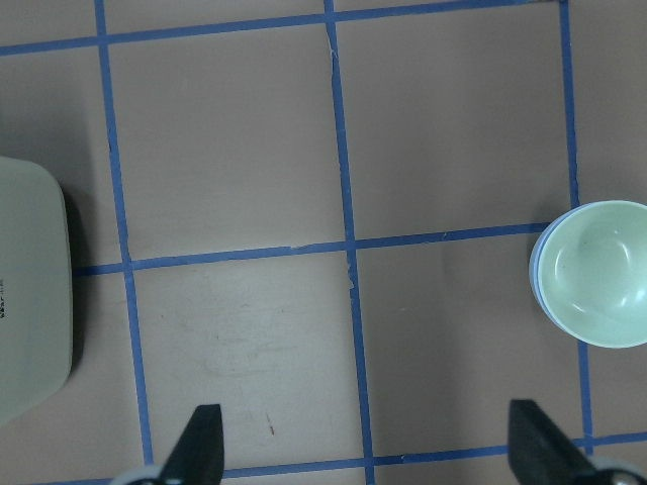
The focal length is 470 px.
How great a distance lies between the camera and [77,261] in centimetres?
50.1

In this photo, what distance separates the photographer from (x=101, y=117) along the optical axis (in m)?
0.49

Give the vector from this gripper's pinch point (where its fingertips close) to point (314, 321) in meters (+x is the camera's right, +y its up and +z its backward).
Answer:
(-0.025, -0.026, -0.342)

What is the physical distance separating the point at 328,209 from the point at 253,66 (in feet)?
0.55

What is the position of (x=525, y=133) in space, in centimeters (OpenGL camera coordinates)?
(20.8, 11.6, -49.1)

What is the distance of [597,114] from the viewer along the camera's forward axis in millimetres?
489

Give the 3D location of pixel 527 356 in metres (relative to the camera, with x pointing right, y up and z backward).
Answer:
(0.217, -0.121, -0.505)

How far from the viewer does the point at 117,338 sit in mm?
505

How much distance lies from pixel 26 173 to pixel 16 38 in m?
0.16

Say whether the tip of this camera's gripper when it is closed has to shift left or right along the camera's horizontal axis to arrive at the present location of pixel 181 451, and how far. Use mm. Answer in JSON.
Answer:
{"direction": "left", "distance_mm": 49}

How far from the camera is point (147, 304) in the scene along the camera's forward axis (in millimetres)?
503

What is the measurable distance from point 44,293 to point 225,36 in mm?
311

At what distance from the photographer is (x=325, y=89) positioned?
0.49 meters

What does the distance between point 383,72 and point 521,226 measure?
21.8 centimetres

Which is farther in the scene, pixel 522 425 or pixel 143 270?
pixel 143 270

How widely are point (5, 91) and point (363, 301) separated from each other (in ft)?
1.44

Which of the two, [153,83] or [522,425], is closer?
[522,425]

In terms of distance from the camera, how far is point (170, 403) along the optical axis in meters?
0.51

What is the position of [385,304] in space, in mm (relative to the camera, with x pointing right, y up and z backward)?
(64, -64, -502)

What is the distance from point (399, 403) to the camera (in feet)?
1.67

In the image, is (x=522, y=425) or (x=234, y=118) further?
(x=234, y=118)

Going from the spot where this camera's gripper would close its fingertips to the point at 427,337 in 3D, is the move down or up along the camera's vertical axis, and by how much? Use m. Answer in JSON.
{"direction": "down", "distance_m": 0.043}

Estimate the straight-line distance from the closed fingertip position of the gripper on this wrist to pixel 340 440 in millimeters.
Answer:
383

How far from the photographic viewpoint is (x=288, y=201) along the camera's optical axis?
49.6 centimetres

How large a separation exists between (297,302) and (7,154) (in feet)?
1.13
